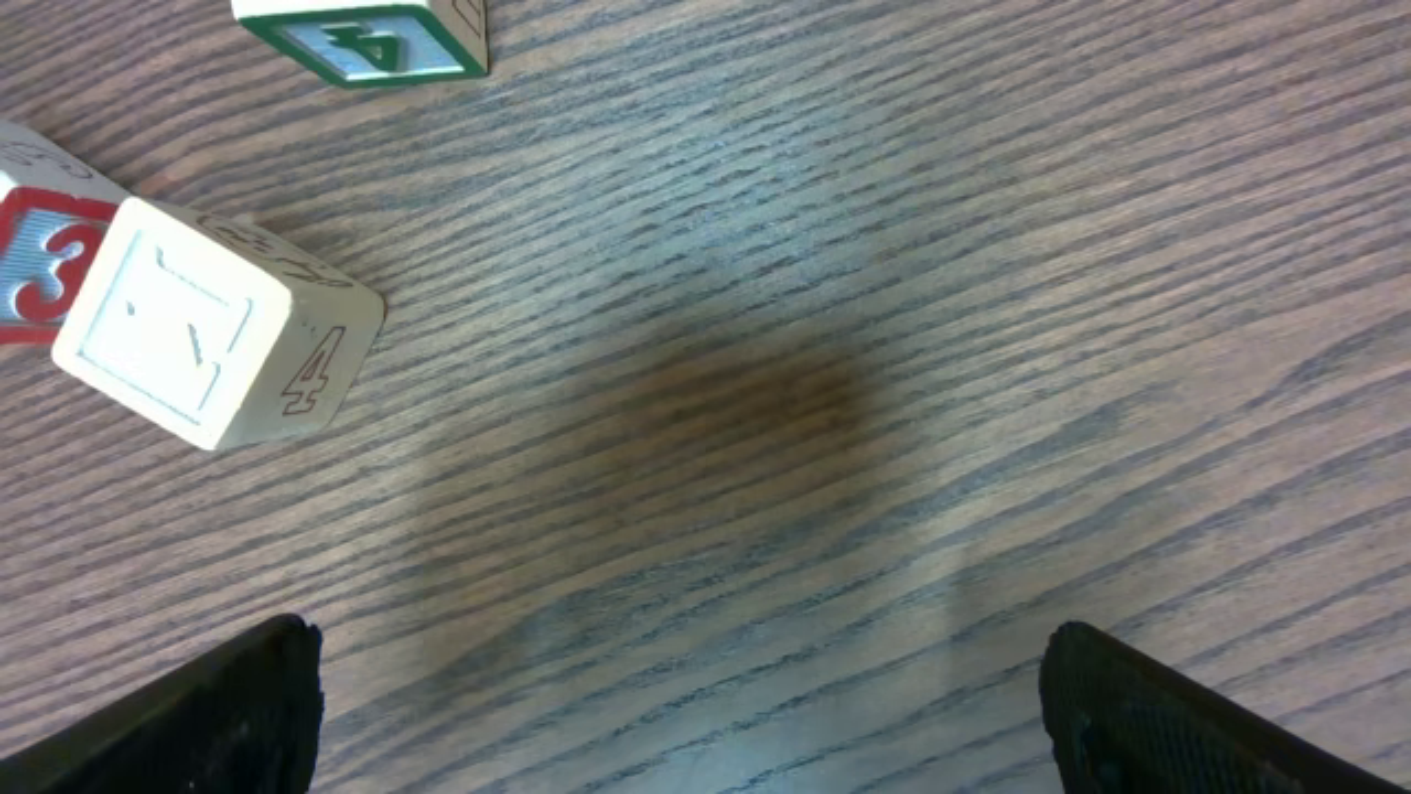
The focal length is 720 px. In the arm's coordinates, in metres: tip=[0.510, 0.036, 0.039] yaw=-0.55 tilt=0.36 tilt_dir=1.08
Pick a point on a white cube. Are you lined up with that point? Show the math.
White cube: pixel (217, 334)
Going straight down, the gripper lands at: (704, 559)
Offset right in the image ≈ -0.074 m
Offset up in the image ≈ 0.043 m
Image right, in the arm's axes = (cos(yaw), sin(yaw)) = (cos(-0.55), sin(-0.55)) = (0.853, -0.523)
Image up, in the arm's axes = (-sin(yaw), cos(yaw)) = (0.523, 0.853)
Move = offset right × image right + offset up × image up = -0.074 × (0.853, -0.523) + 0.043 × (0.523, 0.853) = (-0.041, 0.075) m
Goal = tip + move = (0.510, 0.036) + (-0.041, 0.075) = (0.469, 0.111) m
Length of the move = √((-0.041)² + 0.075²) = 0.085 m
Lined up (within 0.02 m)? 0.085 ≥ 0.02, so no
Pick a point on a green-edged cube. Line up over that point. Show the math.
Green-edged cube: pixel (369, 43)
Going straight down, the gripper lands at: (704, 559)
Offset right in the image ≈ -0.055 m
Offset up in the image ≈ 0.090 m
Image right, in the arm's axes = (cos(yaw), sin(yaw)) = (cos(-0.55), sin(-0.55)) = (0.853, -0.523)
Image up, in the arm's axes = (-sin(yaw), cos(yaw)) = (0.523, 0.853)
Move = offset right × image right + offset up × image up = -0.055 × (0.853, -0.523) + 0.090 × (0.523, 0.853) = (0.000, 0.106) m
Goal = tip + move = (0.510, 0.036) + (0.000, 0.106) = (0.510, 0.142) m
Length of the move = √(0.000² + 0.106²) = 0.106 m
Lined up already (within 0.02 m)? 0.106 ≥ 0.02, so no
